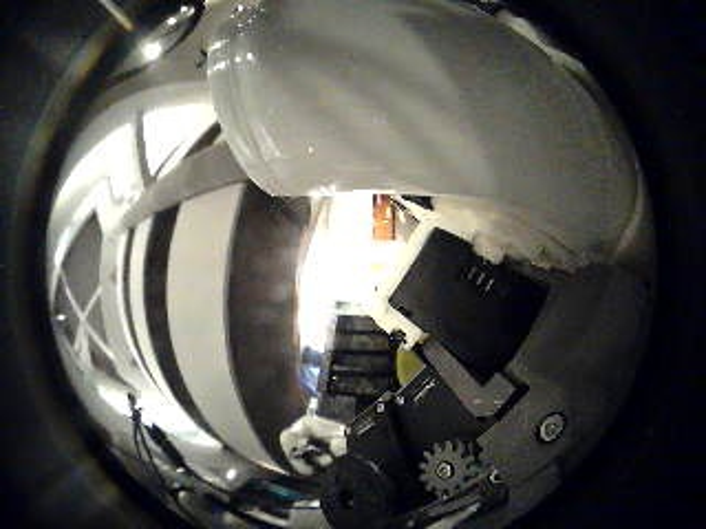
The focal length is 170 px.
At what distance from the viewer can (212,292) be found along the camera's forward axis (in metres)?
1.44

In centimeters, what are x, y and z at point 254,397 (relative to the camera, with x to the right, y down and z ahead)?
(-128.3, 183.6, 162.6)

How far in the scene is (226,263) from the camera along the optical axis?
147.1 centimetres

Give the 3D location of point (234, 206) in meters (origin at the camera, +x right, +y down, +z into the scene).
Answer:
(-1.264, -0.598, 1.555)

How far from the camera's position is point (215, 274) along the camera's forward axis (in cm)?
146.3

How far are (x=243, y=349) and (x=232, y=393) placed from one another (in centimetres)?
56.8

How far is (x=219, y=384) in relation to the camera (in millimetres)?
1319

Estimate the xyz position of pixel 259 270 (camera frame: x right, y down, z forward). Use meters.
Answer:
(-1.163, 0.117, 1.971)

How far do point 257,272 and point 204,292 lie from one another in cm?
68.2

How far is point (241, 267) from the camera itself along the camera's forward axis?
166.5 cm

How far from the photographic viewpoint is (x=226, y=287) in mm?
1446

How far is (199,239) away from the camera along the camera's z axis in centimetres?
154.8

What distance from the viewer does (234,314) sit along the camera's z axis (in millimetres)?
1549

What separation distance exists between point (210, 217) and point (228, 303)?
1033mm

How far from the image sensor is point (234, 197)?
1.57 metres

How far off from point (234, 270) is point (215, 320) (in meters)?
0.60
